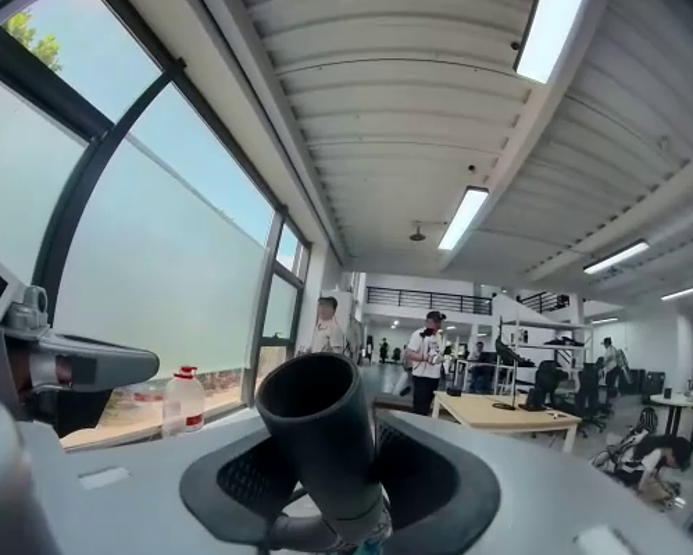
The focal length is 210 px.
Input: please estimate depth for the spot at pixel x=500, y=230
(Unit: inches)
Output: 98.6
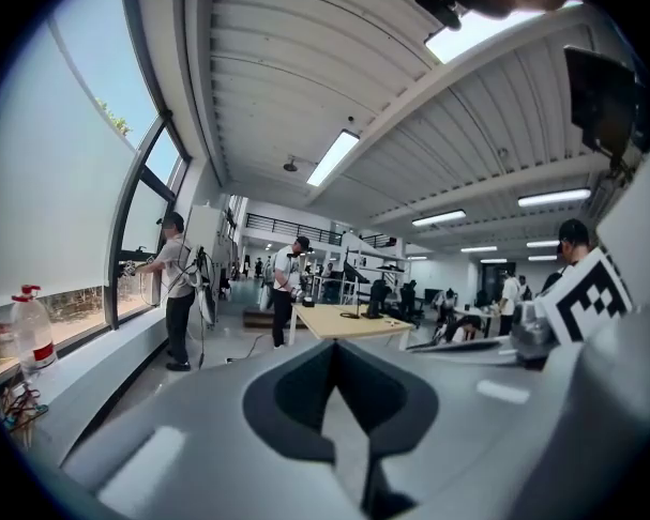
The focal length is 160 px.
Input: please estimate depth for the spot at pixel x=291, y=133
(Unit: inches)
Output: 66.6
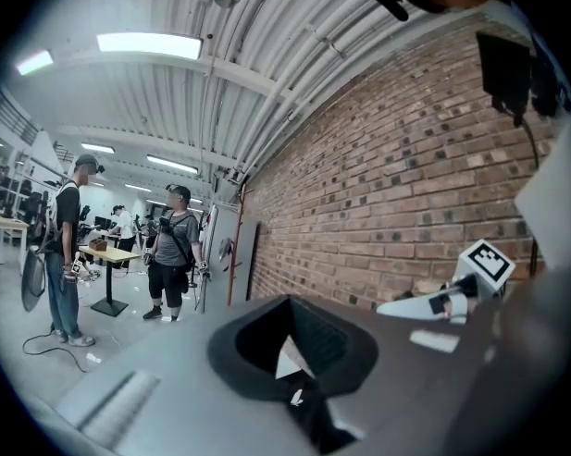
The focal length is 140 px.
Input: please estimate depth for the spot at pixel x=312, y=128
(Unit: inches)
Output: 43.6
